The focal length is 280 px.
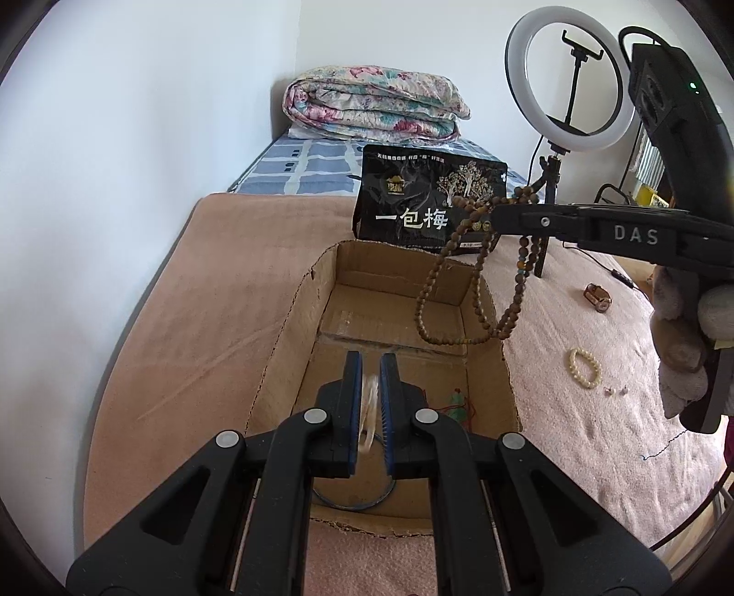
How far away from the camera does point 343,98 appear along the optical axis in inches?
34.52

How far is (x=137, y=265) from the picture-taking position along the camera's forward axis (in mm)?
278

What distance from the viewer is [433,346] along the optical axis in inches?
11.06

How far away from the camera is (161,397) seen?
19.8 centimetres

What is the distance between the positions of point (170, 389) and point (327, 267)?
206 mm

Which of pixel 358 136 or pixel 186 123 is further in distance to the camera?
pixel 358 136

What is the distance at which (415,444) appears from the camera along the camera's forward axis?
0.231ft

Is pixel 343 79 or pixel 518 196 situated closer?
pixel 518 196

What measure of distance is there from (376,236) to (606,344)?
38.8 cm

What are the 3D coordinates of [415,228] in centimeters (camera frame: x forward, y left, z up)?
(39.1, -6.7, 8.6)

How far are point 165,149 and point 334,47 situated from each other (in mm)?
1278

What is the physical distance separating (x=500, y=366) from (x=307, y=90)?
105.3cm

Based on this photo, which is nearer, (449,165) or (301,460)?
(301,460)

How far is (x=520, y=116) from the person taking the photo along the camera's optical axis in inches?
53.08

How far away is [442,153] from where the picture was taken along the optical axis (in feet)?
1.152

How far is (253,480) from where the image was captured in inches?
2.50

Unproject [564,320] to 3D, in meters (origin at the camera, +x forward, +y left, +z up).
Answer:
(0.339, -0.284, -0.046)
